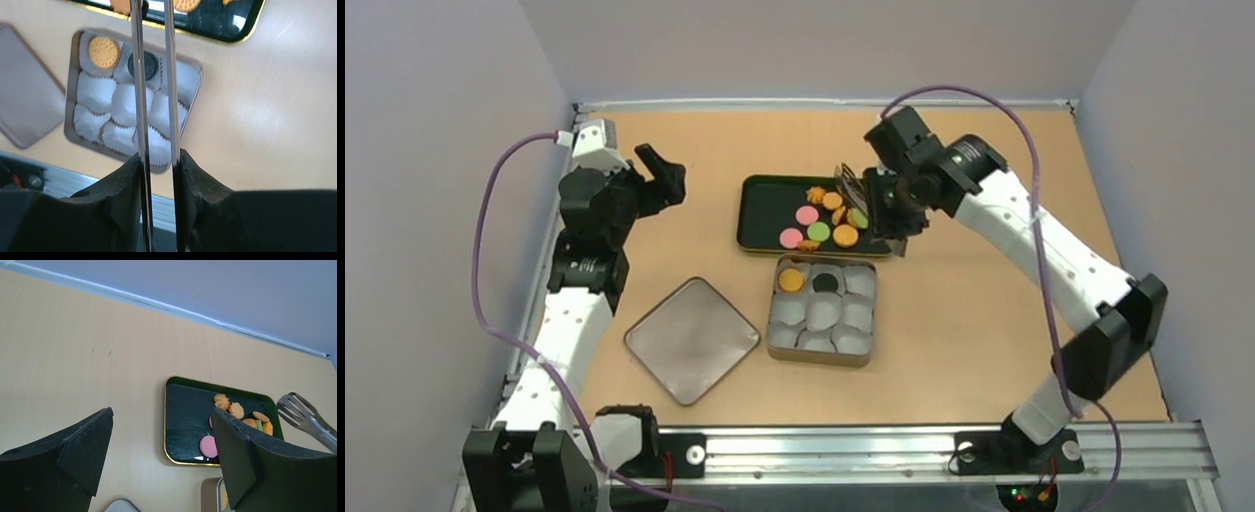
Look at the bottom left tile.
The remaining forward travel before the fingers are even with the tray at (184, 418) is 142 mm.
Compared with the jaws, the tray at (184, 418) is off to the right.
